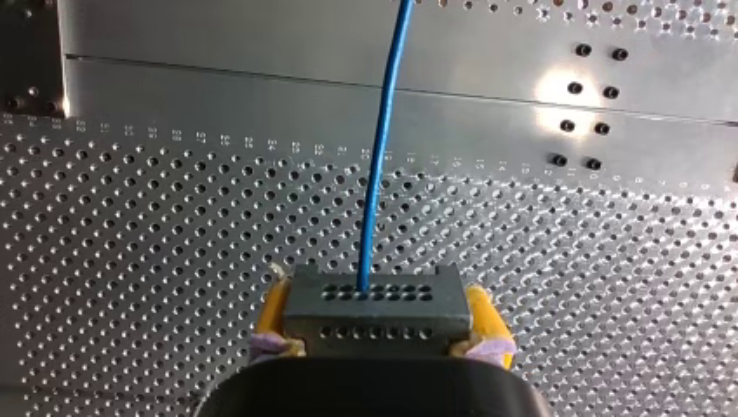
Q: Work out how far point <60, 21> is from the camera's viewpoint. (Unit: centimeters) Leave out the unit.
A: 41.1
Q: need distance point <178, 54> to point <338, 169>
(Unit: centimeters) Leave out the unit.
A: 15.8
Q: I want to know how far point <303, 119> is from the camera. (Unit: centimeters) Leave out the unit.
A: 43.9
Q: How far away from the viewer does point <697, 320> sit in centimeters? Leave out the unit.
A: 50.2
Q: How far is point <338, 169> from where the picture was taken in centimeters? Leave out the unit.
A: 45.4
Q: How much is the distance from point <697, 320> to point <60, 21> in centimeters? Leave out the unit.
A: 61.5
